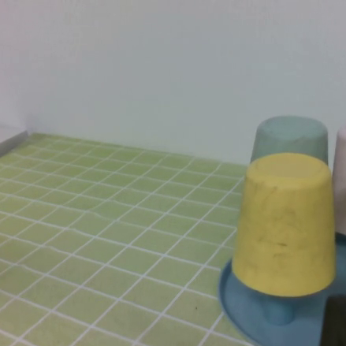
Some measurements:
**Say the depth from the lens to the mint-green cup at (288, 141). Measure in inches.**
14.9 in.

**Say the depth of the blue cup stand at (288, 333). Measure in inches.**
15.1 in.

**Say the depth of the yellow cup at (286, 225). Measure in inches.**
12.8 in.

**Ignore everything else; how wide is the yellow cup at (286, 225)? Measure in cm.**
6.6 cm.

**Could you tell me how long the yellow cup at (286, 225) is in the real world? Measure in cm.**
10.2 cm.

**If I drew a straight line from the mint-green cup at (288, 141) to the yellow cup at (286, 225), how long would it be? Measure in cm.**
8.4 cm.

